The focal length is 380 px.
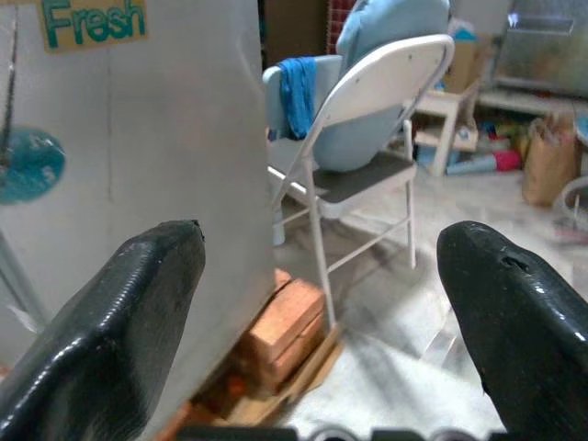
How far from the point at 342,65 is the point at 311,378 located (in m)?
0.74

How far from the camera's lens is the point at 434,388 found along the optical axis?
932 mm

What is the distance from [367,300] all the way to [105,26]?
1006 millimetres

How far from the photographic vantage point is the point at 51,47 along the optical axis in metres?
0.35

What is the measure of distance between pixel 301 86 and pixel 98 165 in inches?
30.98

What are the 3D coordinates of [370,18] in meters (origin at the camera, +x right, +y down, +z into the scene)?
(0.148, -0.397, 0.729)

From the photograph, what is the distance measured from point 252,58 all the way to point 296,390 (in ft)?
2.40

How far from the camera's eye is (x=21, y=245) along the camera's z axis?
1.215 ft

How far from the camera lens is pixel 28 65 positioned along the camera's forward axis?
0.34 metres

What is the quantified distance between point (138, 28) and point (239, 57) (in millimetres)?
198

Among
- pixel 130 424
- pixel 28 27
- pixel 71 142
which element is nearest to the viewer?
pixel 130 424

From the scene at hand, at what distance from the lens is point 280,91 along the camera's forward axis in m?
1.08

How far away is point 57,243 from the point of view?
0.40 m

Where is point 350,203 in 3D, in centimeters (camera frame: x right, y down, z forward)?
(13.8, -4.1, 93.8)

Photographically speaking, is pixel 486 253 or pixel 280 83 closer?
pixel 486 253

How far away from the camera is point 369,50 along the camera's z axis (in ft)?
2.51

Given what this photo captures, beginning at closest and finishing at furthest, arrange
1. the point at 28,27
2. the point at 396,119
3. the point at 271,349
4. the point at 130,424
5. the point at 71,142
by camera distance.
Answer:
the point at 130,424
the point at 28,27
the point at 71,142
the point at 271,349
the point at 396,119

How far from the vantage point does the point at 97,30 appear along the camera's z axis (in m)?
0.38

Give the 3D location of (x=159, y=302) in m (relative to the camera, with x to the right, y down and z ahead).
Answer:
(-0.026, 0.016, 0.070)

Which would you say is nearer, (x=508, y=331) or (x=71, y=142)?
(x=508, y=331)

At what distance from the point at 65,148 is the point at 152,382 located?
393 mm

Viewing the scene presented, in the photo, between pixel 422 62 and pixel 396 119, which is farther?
pixel 396 119

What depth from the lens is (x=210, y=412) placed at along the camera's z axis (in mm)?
861
